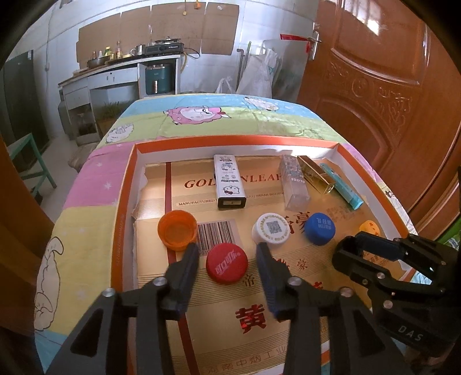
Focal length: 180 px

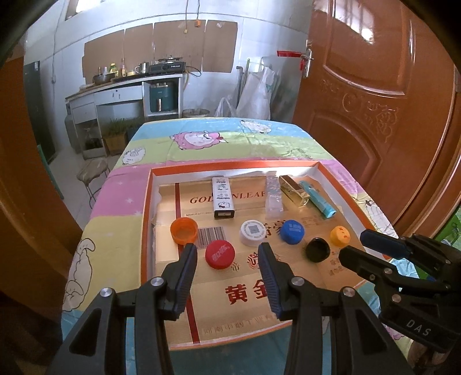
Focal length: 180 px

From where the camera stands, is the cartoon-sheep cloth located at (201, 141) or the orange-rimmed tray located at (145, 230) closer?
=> the orange-rimmed tray
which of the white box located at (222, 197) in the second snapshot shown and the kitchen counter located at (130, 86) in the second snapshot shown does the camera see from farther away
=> the kitchen counter
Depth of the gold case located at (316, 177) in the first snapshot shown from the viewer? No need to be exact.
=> about 19 cm
